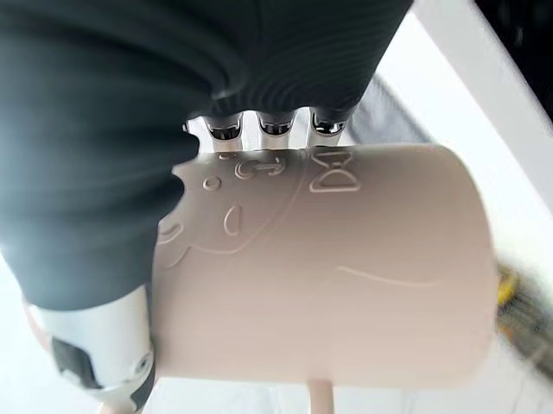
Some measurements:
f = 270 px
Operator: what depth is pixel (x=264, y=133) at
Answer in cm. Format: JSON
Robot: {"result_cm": 13}
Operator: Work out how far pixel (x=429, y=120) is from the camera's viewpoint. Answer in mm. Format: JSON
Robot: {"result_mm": 345}
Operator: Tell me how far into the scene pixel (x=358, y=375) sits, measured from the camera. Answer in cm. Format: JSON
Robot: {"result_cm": 9}
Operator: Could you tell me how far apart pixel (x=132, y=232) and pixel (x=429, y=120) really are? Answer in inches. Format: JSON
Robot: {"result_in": 16}
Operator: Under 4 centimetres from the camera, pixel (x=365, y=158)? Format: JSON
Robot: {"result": false}
